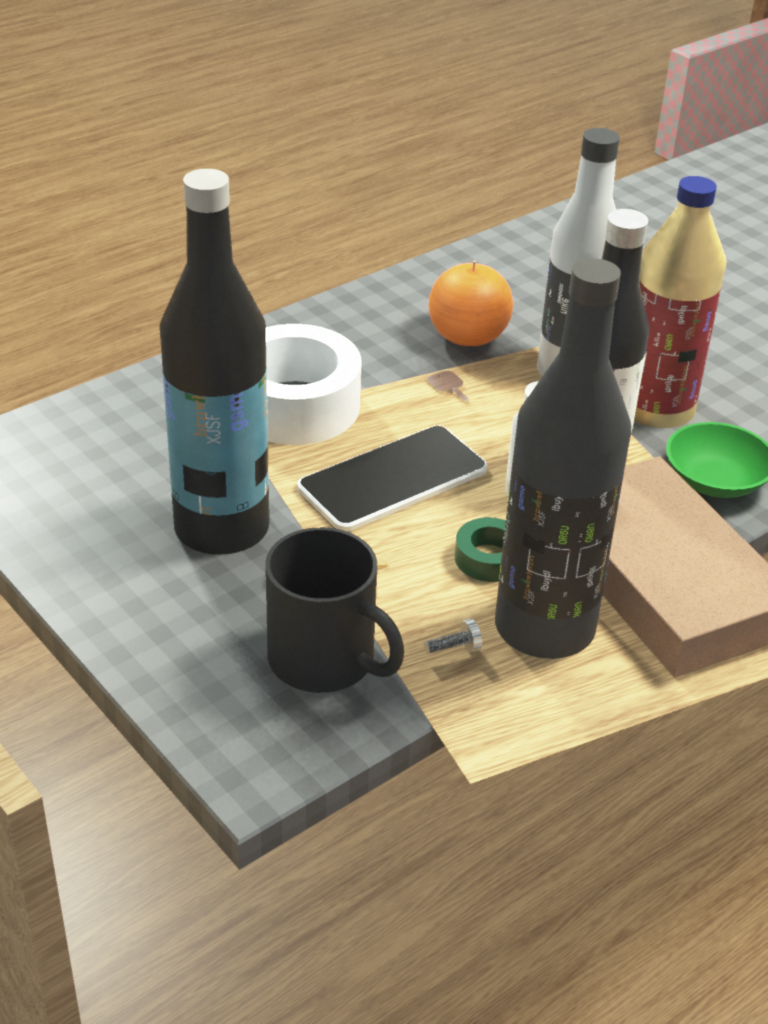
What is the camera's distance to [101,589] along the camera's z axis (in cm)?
112.2

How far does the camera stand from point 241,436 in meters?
1.09

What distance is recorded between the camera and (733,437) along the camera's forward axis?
1.27 metres

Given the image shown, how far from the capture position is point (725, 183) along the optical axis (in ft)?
5.48

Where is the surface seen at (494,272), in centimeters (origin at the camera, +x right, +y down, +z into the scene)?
(10.2, -22.1, 137.0)

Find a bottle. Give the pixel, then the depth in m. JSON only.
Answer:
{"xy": [215, 385], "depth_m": 1.055}

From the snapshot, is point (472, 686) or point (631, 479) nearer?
point (472, 686)

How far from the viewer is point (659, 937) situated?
68.31 inches

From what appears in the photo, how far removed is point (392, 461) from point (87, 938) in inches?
31.00

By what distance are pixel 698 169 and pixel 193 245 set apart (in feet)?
2.83

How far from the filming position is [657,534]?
1.14 meters

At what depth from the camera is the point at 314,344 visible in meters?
1.31

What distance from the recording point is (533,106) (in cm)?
347.9

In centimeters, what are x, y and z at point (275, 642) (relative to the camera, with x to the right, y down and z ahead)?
(-7.6, 9.1, 103.8)

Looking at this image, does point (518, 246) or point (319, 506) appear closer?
point (319, 506)

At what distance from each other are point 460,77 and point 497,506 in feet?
8.53

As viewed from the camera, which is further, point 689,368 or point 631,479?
point 689,368

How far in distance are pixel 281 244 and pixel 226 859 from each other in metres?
1.49
